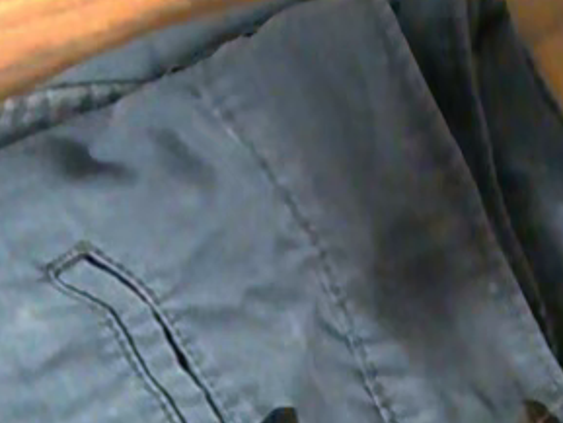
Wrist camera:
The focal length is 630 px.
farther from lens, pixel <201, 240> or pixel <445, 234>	pixel <201, 240>
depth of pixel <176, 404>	17.9 centimetres
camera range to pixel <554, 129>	14.1 centimetres
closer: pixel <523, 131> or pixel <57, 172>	pixel <523, 131>
